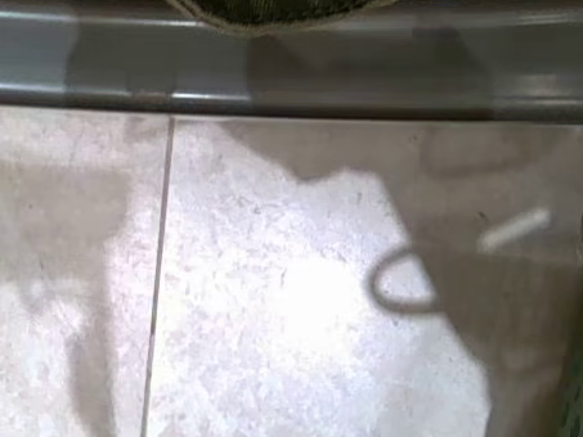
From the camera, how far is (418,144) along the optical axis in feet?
1.919

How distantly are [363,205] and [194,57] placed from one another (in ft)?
1.071

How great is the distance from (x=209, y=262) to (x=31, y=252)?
5.12 inches

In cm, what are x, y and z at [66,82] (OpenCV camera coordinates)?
(-7.9, -4.7, 28.3)

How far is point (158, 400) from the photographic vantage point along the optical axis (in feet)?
1.975

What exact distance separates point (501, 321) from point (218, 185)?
0.220 metres

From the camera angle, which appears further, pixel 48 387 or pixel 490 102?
pixel 48 387

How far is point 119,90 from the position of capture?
0.285 metres

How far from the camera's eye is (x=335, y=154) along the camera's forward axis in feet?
1.920

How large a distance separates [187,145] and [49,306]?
0.156m

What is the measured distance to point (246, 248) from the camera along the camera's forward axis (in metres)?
0.591

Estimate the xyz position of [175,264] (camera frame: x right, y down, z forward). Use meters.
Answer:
(-0.084, 0.033, 0.592)

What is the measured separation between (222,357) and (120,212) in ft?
0.419

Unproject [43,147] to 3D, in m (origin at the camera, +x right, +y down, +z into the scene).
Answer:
(-0.179, -0.051, 0.583)

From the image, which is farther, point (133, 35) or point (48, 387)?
point (48, 387)

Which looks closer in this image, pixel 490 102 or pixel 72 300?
pixel 490 102

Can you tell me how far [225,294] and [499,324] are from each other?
0.633 ft

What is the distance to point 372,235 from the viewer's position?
0.591 m

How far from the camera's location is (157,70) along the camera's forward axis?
0.279 meters

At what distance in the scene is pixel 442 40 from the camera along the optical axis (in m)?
0.257

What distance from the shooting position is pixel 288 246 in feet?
1.939
